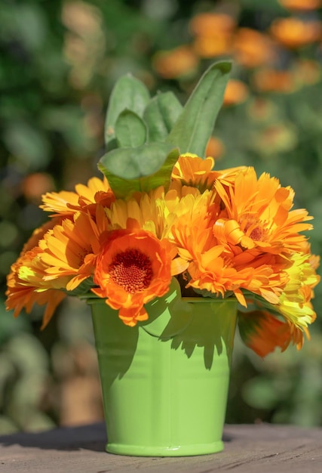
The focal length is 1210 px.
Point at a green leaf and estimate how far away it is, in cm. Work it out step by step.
Pixel: (200, 111)
Edge pixels: (182, 152), (223, 62)
Apparent size = √((223 − 182)² + (152 − 62)²) = 99 px
True size ≈ 5.6 cm
Depth = focal length × true size ÷ apparent size = 1210 × 5.6 ÷ 99 = 68.4 cm
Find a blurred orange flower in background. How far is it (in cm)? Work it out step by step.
Pixel: (176, 62)
Edge pixels: (153, 66), (198, 59)
Apparent size = √((198 − 153)² + (66 − 59)²) = 46 px
True size ≈ 4.6 cm
Depth = focal length × true size ÷ apparent size = 1210 × 4.6 ÷ 46 = 121.0 cm
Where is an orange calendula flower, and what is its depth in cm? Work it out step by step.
Pixel: (133, 271)
Edge pixels: (121, 319), (142, 230)
Apparent size = √((142 − 121)² + (319 − 230)²) = 91 px
True size ≈ 4.6 cm
Depth = focal length × true size ÷ apparent size = 1210 × 4.6 ÷ 91 = 61.2 cm
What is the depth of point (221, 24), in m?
1.221
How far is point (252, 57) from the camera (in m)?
1.198
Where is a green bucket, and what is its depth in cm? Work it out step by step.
Pixel: (166, 375)
Edge pixels: (152, 455), (176, 282)
Apparent size = √((176 − 152)² + (455 − 282)²) = 175 px
True size ≈ 9.3 cm
Depth = focal length × true size ÷ apparent size = 1210 × 9.3 ÷ 175 = 64.3 cm
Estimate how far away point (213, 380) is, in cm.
64.9
